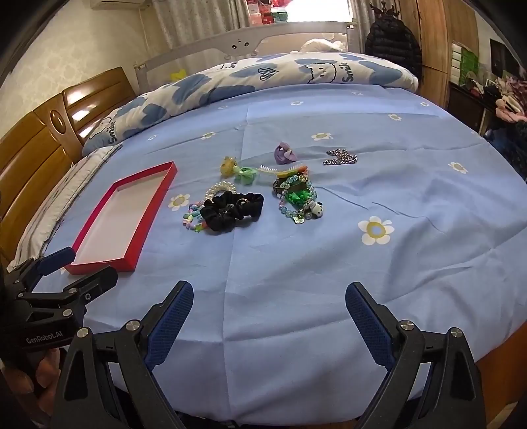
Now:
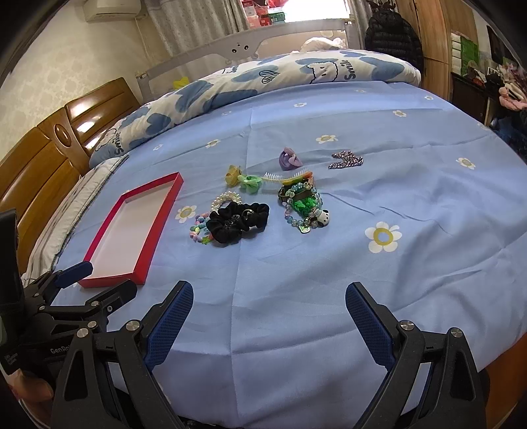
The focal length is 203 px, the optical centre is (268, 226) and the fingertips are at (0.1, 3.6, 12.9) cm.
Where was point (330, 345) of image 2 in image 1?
[325, 334]
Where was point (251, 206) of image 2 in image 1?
[246, 196]
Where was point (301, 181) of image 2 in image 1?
[296, 174]
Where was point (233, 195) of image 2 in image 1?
[227, 185]
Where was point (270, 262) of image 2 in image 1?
[264, 251]
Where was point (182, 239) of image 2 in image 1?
[174, 226]
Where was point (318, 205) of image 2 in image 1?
[313, 198]
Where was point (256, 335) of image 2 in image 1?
[249, 322]
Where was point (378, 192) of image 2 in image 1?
[372, 189]
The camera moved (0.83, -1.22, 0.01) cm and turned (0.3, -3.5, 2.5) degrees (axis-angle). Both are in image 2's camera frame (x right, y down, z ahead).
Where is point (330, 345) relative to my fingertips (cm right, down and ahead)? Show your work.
Same point in image 1: (325, 334)
Lens distortion: too large to triangulate
Depth by eye: about 15.2 cm
Right of the camera: about 5.6 cm
Down from the camera: about 10.6 cm
From the fingertips = (right, down, depth) - fingertips = (5.6, 10.6, 15.2) - (0.1, 3.6, 12.9) = (5.5, 7.0, 2.3) cm
Between the fingers? no
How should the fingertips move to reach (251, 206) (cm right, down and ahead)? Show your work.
Same point in image 1: (246, 196)
Lens distortion: small
Corrected for the turn = (246, 196) rotated by (-0.3, 3.5, -2.5) degrees = (257, 198)
Parallax in y = 198 - 206 = -8 px, too small to triangulate
Depth by eye: about 29.2 cm
Right of the camera = (x - centre x) * depth / focal length = (251 - 268) * 29.2 / 203 = -2.4 cm
Down from the camera = (y - centre y) * depth / focal length = (206 - 226) * 29.2 / 203 = -2.9 cm
From the fingertips = (right, down, depth) - fingertips = (-2.4, -2.9, 29.2) - (0.1, 3.6, 12.9) = (-2.5, -6.5, 16.3) cm
Between the fingers? no
